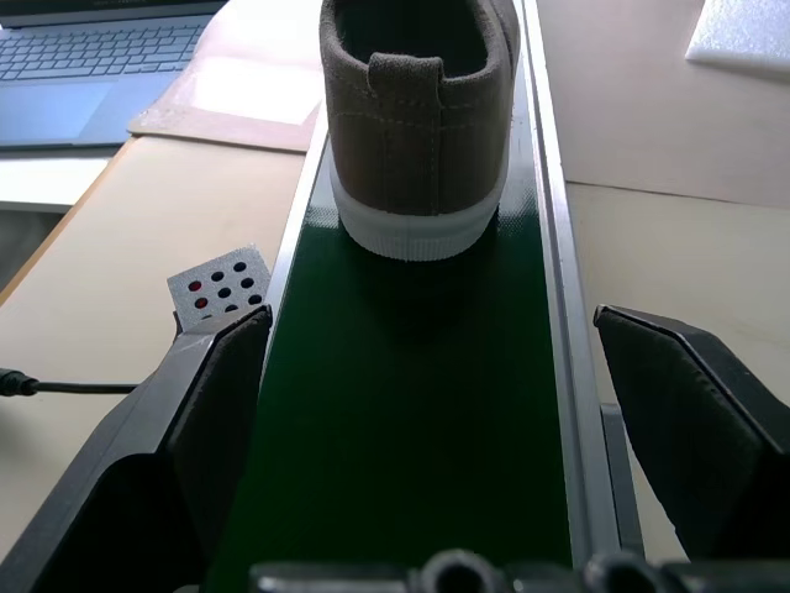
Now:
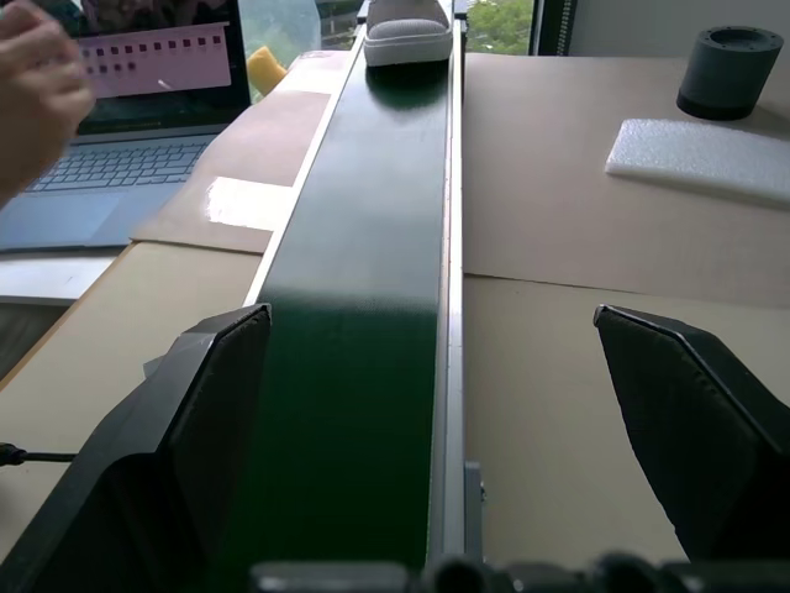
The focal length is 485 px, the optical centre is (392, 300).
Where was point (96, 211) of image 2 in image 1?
[82, 104]
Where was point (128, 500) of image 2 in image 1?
on the gripper
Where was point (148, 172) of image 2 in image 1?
[137, 59]
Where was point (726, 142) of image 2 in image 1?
out of view
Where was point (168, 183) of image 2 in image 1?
[161, 72]
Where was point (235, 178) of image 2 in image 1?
[244, 66]
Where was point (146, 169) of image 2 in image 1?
[133, 56]
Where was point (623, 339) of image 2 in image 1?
on the gripper
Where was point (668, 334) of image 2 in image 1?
on the gripper
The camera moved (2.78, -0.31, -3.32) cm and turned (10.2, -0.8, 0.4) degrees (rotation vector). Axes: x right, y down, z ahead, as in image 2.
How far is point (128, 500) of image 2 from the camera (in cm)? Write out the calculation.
Match in image 1: it moves with the camera, so can't triangulate
Depth by eye ≈ 5.9 cm
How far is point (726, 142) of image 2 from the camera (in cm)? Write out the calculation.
Match in image 1: out of view, so can't triangulate
Depth by eye ≈ 32.5 cm
